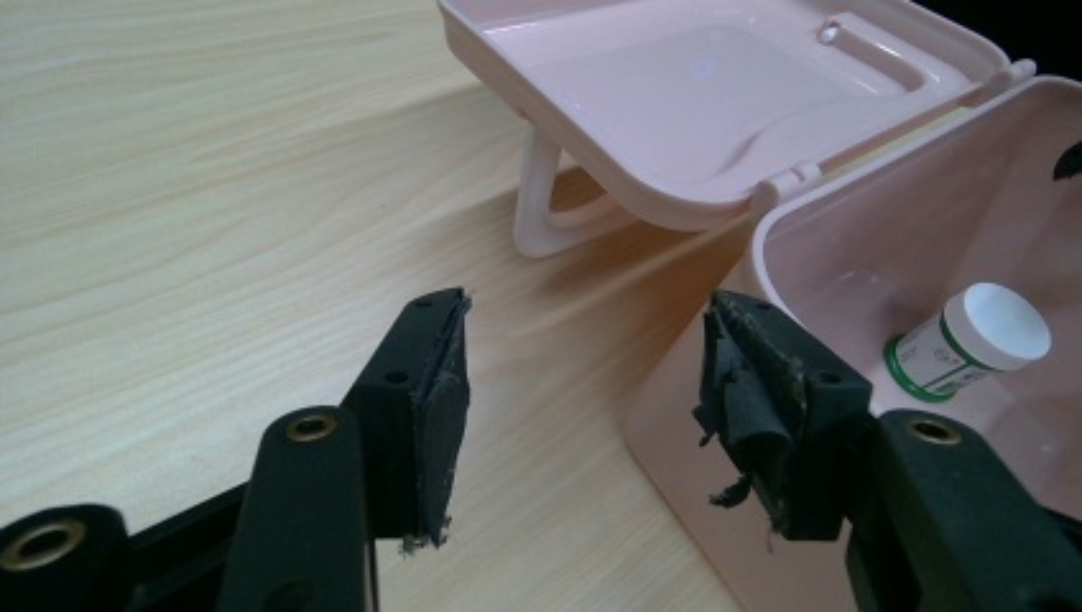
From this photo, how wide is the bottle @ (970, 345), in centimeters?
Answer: 3.7
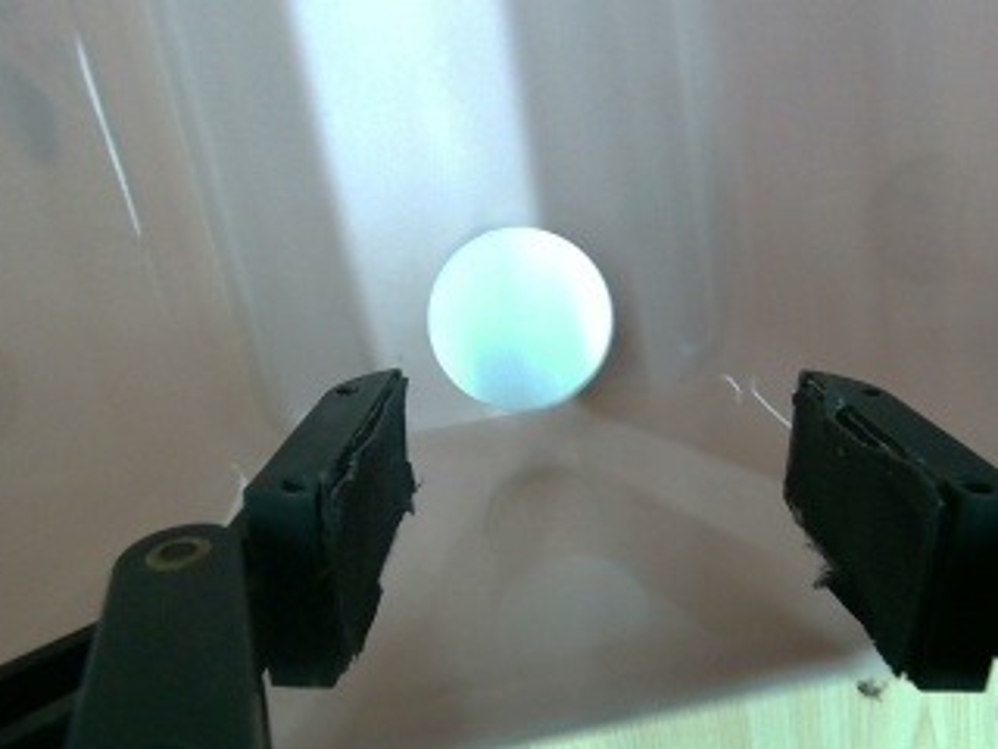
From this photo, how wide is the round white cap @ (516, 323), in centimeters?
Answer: 3.9
